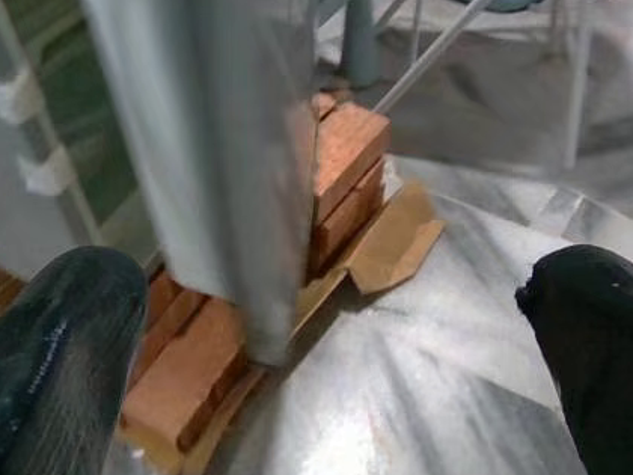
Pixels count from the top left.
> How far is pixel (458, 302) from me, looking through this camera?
96.3 centimeters
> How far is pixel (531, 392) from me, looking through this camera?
86.8 centimeters
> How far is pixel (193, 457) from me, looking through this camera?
77.0 centimeters
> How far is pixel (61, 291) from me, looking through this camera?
8.1 centimeters
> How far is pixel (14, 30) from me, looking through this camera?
41.4 centimeters
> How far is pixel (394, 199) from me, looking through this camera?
98.9 centimeters
